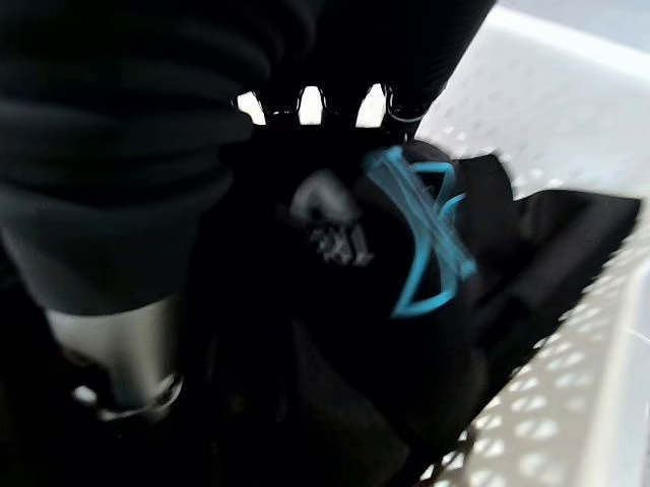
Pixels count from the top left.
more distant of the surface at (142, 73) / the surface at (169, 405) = the surface at (169, 405)
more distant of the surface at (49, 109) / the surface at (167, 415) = the surface at (167, 415)
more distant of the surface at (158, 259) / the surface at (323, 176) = the surface at (323, 176)
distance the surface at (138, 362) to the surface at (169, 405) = 2.3 cm
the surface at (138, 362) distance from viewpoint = 7.8 cm
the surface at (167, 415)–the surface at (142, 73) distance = 9.0 cm
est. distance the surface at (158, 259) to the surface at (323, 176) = 5.5 cm
